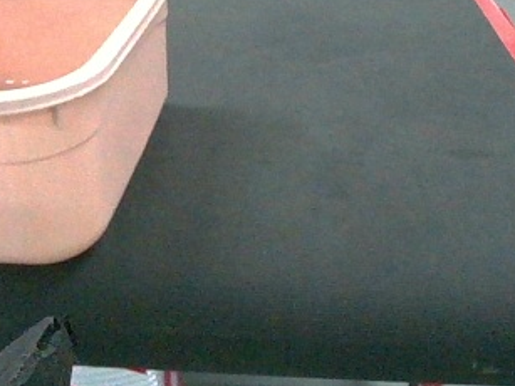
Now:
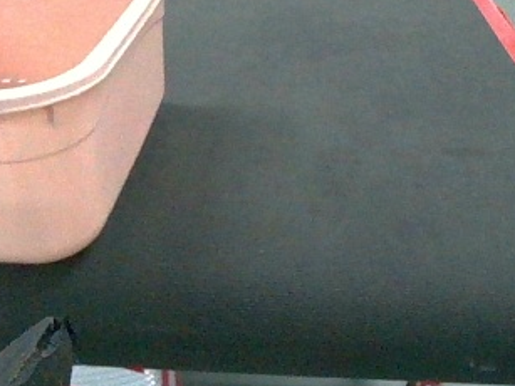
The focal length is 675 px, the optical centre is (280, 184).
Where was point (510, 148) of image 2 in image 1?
[513, 150]
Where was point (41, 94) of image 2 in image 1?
[44, 96]
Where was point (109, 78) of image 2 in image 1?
[113, 79]
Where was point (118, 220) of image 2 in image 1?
[121, 221]
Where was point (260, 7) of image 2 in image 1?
[263, 8]
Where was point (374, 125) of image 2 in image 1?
[377, 126]
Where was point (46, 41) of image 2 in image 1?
[49, 42]
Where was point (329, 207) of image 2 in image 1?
[332, 208]
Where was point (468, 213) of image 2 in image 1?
[471, 215]
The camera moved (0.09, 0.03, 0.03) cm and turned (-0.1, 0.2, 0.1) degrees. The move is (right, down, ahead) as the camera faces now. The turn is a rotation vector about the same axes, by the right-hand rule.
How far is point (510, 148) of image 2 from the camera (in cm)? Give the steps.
Match in image 1: (513, 150)
Lens distortion: small
Without the rotation = (513, 150) rotated by (0.1, -0.2, -0.1) degrees = (510, 148)
Disparity in x = 510 - 510 = 0 px, too small to triangulate
Depth by eye ≈ 62.2 cm
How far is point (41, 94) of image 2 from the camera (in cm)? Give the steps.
Match in image 1: (44, 96)
Lens distortion: small
Without the rotation = (44, 96) rotated by (0.1, -0.2, -0.1) degrees = (41, 95)
Disparity in y = 95 - 94 = 1 px, too small to triangulate
Depth by eye ≈ 37.1 cm
